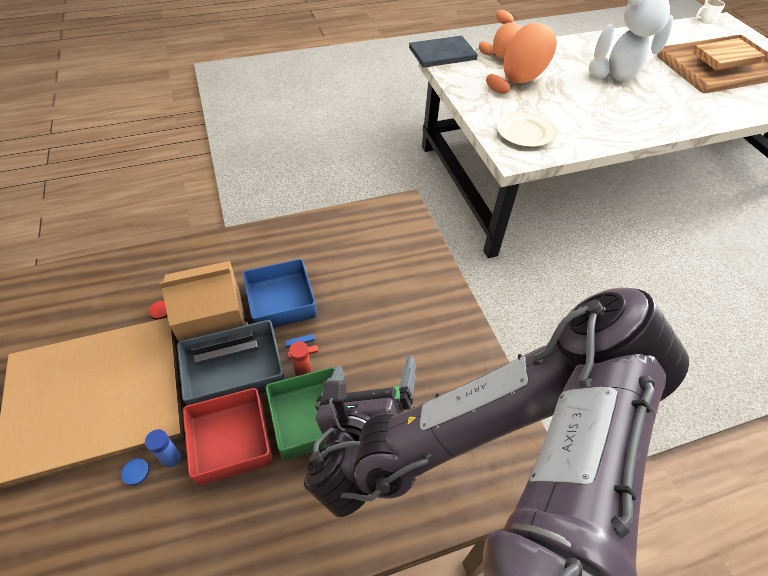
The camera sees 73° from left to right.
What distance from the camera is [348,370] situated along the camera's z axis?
101.7 centimetres

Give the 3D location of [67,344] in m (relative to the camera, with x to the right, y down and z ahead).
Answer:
(-0.617, 0.110, 1.011)

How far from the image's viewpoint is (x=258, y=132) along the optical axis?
273.3 cm

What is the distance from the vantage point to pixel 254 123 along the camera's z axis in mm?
2781

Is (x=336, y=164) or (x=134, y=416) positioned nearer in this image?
(x=134, y=416)

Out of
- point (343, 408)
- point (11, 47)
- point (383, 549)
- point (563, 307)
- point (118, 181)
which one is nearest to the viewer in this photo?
point (343, 408)

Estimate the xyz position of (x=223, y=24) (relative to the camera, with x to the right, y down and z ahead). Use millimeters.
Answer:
(-1084, -1779, 3501)

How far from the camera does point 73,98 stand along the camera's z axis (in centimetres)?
291.9

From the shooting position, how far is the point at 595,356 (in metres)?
0.451

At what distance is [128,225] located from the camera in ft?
7.615

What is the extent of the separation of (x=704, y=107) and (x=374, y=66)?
1.833m

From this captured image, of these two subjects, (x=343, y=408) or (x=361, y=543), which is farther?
(x=361, y=543)

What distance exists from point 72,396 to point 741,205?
9.208ft

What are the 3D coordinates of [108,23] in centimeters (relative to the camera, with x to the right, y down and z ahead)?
(-184.2, -176.9, 346.7)

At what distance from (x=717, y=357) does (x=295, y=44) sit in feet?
9.681

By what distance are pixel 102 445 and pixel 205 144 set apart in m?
2.118

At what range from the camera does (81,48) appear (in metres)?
3.258

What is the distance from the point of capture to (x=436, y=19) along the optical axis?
3626mm

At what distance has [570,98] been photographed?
2144mm

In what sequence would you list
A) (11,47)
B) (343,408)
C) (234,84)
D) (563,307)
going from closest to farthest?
(343,408) → (563,307) → (234,84) → (11,47)

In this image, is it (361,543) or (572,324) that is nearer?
(572,324)

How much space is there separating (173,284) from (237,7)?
3.394 m

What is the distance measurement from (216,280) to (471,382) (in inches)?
23.97
